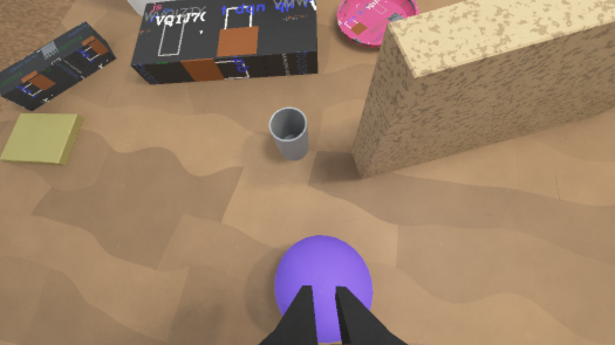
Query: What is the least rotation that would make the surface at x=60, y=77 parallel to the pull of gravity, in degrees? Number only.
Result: 0
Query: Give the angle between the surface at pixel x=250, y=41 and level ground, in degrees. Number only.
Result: 0
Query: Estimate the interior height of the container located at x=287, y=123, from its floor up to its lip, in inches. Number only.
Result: 1.8
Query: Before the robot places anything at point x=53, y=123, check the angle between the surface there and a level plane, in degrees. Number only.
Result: 0
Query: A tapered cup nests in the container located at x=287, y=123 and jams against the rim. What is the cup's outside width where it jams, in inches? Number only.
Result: 1.1
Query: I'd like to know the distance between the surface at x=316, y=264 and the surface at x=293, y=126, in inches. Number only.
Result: 5.0
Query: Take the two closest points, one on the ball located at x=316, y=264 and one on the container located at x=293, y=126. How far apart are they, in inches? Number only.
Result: 2.8
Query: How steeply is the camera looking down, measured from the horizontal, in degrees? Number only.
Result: 73
